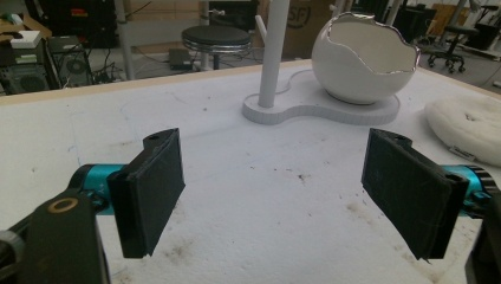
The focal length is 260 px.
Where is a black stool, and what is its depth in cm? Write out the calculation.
Location: (213, 39)
Edges: (187, 47), (248, 47)
Size in pixels = 248 − 187 = 61 px
Actual size ≈ 26.8 cm
Depth = focal length × actual size ÷ size in pixels = 260 × 26.8 ÷ 61 = 114.2 cm
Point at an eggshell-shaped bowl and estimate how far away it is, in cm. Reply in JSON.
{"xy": [353, 53], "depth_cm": 30.2}
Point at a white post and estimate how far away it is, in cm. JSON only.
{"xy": [273, 18], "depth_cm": 27.1}
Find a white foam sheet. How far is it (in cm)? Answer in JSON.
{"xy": [277, 221], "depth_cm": 19.9}
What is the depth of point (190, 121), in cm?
30.7
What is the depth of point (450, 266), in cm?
18.2
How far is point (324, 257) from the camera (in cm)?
17.8
